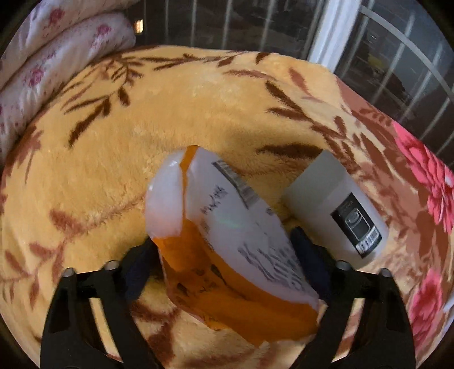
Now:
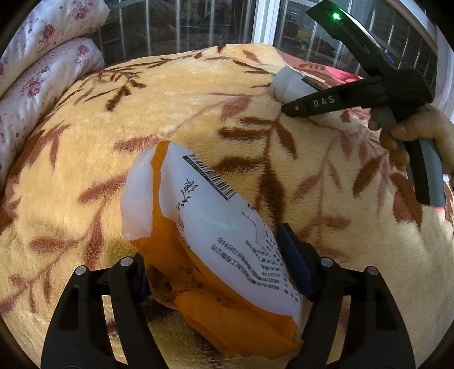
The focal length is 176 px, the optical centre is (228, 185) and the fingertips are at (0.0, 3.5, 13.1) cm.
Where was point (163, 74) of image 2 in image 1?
[159, 86]
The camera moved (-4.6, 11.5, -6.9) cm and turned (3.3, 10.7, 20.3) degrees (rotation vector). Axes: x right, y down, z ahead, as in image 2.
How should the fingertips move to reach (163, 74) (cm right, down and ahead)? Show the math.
In image 1: (159, 86)
Lens distortion: large, but it has little effect on this depth
Corrected for the turn = (159, 86) rotated by (-3.3, -10.7, -20.3) degrees = (88, 127)
Disparity in x = 88 − 163 = -75 px
Pixels from centre = 88 − 228 = -140 px
Depth = (focal length × move right − pixels from centre × move ahead) ÷ disparity = (176 × (-4.6) − (-140) × (-6.9)) ÷ (-75) = (-809.6 − 966) ÷ (-75) = -1775.6 ÷ (-75) = 23.7 cm
Right of the camera ≈ -10.8 cm
Down from the camera ≈ -18.6 cm
From the fingertips = (right, down, depth) − fingertips = (-10.8, -18.6, 23.7) − (0.0, 3.5, 13.1) = (-10.8, -22.1, 10.6) cm
Between the fingers? no
